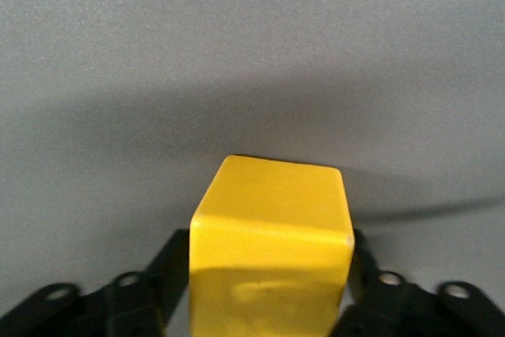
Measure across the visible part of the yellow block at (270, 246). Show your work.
Actual span ≈ 4.8 cm
Endpoints: (190, 246), (353, 246)
Span in the image = 353 - 190 = 163 px
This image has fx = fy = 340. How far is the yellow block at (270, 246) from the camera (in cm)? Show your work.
Depth = focal length * actual span / span in the image = 340 * 4.8 / 163 = 10.0 cm
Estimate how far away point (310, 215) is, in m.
0.106
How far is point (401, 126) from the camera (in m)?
0.139
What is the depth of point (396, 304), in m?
0.099
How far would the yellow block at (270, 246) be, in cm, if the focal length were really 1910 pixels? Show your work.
Depth = focal length * actual span / span in the image = 1910 * 4.8 / 163 = 56.2 cm
